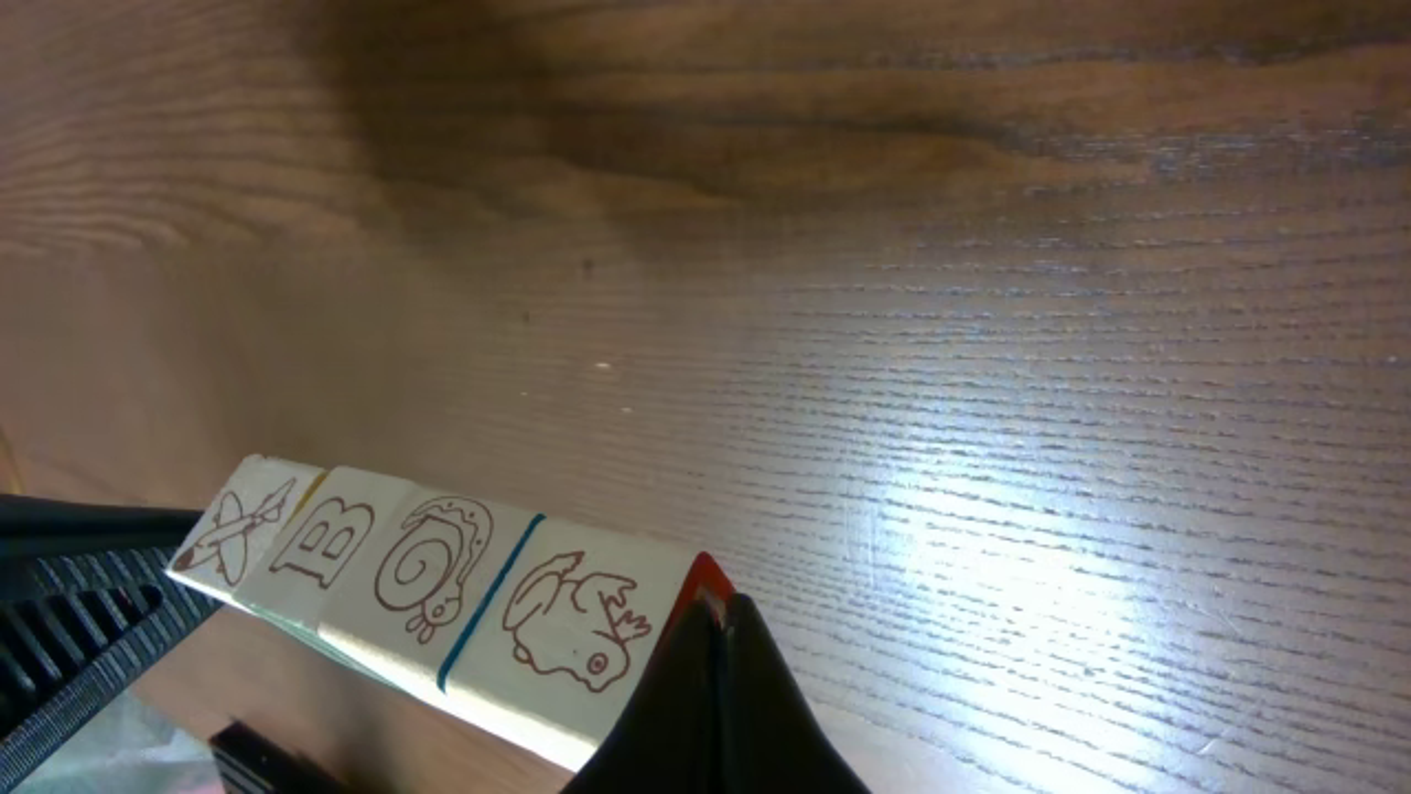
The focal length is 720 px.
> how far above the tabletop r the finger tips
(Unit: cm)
12.0
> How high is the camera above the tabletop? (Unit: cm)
18.6
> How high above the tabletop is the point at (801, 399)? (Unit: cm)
0.0
